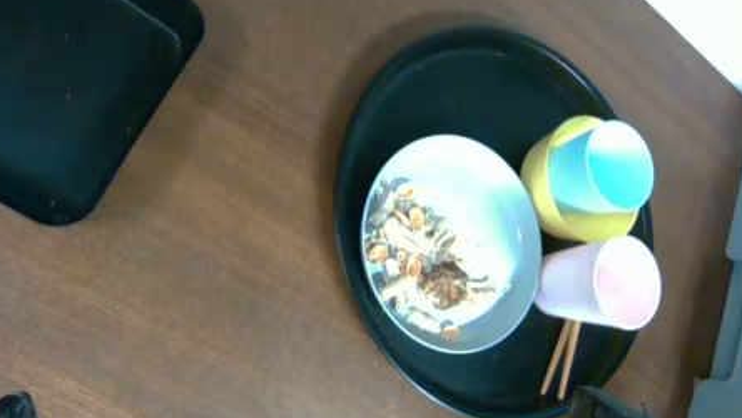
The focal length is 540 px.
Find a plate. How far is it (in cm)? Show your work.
Position in the image: (457, 183)
Opposite edges: (451, 136), (451, 351)
Size in the image = 351 - 136 = 215 px
Physical size ≈ 18.4 cm
Distance = focal length * physical size / size in the image = 540 * 18.4 / 215 = 46.2 cm
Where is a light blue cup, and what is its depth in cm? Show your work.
Position in the image: (600, 169)
Opposite edges: (548, 167), (652, 167)
Size in the image = 652 - 548 = 104 px
Physical size ≈ 9.0 cm
Distance = focal length * physical size / size in the image = 540 * 9.0 / 104 = 46.7 cm
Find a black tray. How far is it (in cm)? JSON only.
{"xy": [478, 84], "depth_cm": 51.6}
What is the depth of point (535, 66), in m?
0.538
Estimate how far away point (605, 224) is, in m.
0.472
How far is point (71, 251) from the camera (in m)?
0.365
